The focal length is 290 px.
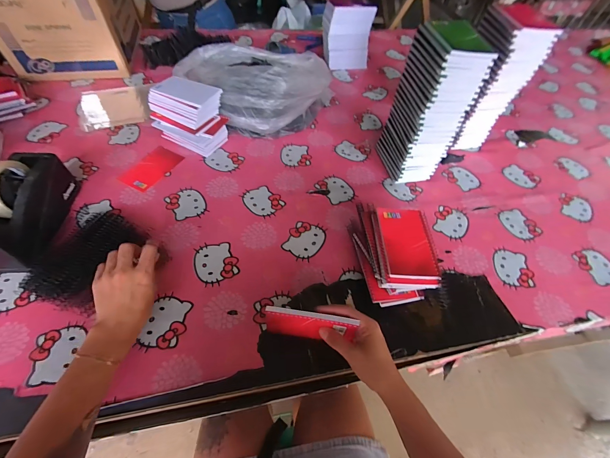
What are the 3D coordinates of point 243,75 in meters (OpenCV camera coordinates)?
(-0.139, -0.344, 0.653)

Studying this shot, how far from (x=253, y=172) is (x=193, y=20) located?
84.5 centimetres

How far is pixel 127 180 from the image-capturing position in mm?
640

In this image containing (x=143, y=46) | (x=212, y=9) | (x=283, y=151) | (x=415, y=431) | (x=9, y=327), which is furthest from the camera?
(x=212, y=9)

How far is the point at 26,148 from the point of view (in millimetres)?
673

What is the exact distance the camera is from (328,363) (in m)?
0.437

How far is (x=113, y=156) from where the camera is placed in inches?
26.85

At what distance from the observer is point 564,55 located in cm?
123.3

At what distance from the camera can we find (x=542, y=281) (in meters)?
0.548

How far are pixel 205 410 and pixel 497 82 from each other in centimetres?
82.8

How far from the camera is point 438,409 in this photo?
116.5cm

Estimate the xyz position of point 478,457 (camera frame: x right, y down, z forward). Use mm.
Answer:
(686, 903, 1149)

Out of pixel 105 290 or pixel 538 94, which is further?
pixel 538 94

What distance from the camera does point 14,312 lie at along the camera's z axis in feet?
1.507

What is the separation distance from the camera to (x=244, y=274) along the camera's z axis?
1.701 ft

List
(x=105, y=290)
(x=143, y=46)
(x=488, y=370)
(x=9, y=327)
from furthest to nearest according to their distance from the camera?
1. (x=488, y=370)
2. (x=143, y=46)
3. (x=9, y=327)
4. (x=105, y=290)

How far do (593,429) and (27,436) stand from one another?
1948 millimetres

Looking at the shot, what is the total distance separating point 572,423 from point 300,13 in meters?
2.955

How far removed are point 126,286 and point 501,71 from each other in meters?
0.794

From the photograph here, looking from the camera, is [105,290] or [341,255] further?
[341,255]

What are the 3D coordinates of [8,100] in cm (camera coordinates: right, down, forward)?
(-72.3, -31.4, 70.8)

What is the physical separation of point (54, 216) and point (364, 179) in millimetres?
623

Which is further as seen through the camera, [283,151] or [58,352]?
[283,151]
